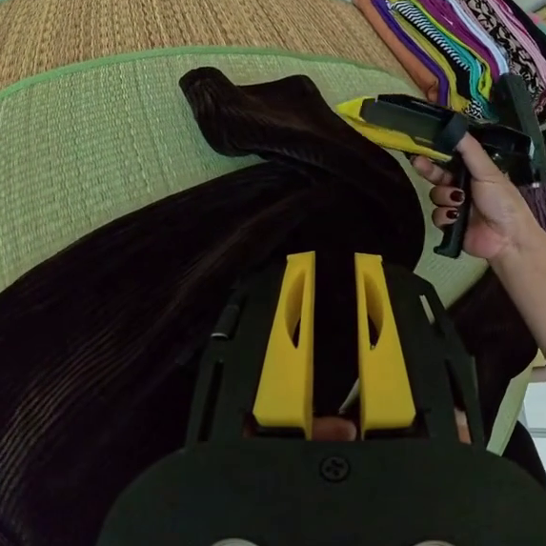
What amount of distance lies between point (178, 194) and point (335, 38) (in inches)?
18.32

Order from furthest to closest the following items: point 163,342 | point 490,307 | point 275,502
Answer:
point 490,307
point 163,342
point 275,502

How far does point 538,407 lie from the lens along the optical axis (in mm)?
1117

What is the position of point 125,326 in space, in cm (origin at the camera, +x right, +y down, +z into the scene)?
(-10.5, 3.6, 17.5)

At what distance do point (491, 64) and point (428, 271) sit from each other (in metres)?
0.511

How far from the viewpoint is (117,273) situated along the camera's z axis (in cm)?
17.9

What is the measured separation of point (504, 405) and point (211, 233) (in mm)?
560

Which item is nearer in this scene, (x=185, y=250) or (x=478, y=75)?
(x=185, y=250)

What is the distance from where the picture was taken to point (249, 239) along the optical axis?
214mm

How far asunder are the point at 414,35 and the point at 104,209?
0.717 metres

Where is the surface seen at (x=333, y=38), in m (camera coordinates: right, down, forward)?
(0.088, -0.447, 0.384)

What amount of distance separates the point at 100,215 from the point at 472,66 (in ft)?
2.332

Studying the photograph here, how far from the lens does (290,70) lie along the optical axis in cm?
31.2

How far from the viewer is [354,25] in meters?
0.443

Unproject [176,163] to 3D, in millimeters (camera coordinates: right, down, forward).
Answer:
(-91, -97, 228)

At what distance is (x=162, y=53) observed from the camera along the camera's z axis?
23.9 centimetres

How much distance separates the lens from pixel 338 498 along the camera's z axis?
41 mm

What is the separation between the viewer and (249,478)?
1.90 inches

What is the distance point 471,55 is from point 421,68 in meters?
0.124

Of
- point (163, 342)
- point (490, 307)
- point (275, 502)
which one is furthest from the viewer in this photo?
point (490, 307)

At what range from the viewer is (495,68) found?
0.329 m

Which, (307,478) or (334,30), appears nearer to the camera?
(307,478)

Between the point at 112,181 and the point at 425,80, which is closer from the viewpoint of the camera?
the point at 112,181
